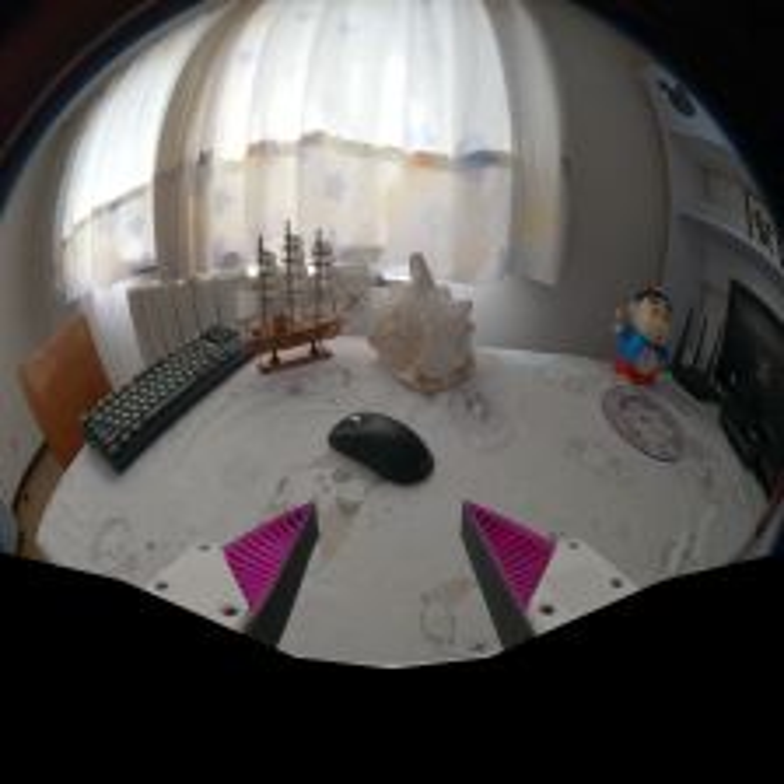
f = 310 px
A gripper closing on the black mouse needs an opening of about 6 centimeters.
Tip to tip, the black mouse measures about 12 centimeters.
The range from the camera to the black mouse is 32 centimeters.
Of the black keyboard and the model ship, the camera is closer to the black keyboard.
